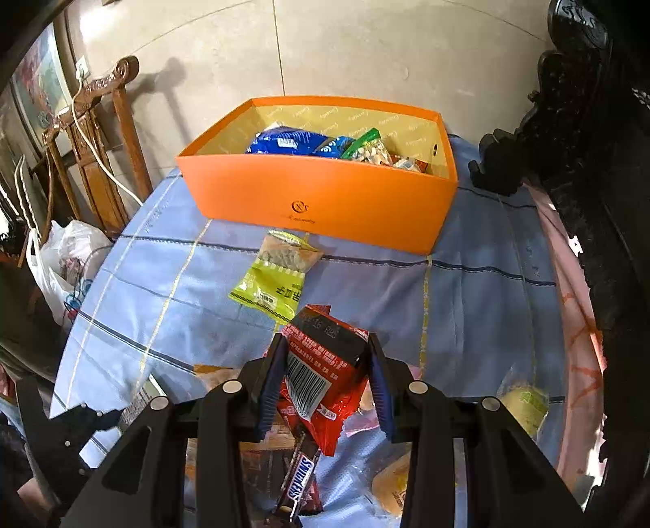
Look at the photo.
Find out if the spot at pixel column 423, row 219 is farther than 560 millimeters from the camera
no

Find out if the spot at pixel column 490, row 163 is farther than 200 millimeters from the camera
yes

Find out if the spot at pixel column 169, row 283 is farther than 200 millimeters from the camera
yes

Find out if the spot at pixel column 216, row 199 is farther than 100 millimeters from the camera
yes

